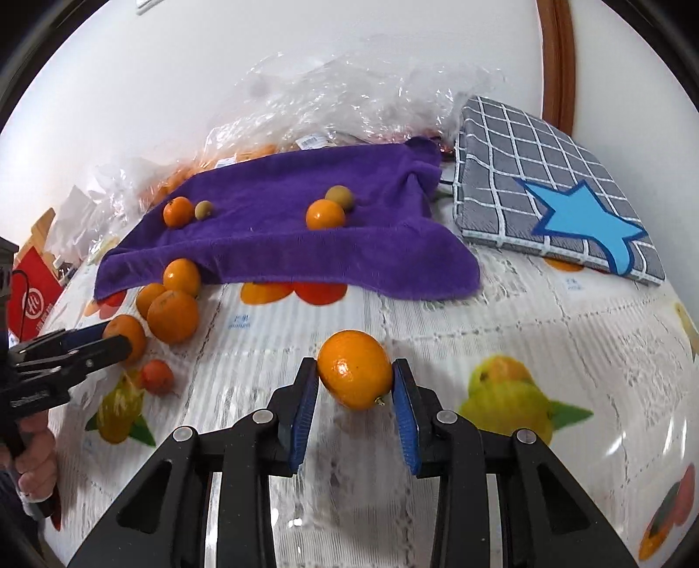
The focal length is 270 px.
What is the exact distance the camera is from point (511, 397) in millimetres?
114

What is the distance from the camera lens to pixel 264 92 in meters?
0.349

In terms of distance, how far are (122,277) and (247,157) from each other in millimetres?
260

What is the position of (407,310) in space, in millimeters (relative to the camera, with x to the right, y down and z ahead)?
(33, 8, 162)

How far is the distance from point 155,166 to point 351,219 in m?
0.423

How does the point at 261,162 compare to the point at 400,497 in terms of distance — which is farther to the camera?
the point at 261,162

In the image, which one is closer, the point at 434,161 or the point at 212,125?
the point at 434,161

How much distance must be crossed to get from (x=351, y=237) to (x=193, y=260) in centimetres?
12.9

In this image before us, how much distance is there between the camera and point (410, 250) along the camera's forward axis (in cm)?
15.3

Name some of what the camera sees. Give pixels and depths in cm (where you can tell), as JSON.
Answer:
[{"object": "blue star", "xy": [551, 192], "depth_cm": 21.2}, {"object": "red box", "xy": [31, 302]}]

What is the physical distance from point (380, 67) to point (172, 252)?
0.333 m

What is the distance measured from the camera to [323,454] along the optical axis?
0.108 meters

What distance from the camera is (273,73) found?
338 mm

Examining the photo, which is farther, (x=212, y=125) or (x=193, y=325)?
(x=212, y=125)

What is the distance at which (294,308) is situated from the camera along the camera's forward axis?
176 millimetres

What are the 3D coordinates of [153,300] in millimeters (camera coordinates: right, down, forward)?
(-155, 3, 167)

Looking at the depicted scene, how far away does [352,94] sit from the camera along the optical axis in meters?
0.329

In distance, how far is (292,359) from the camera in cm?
14.7
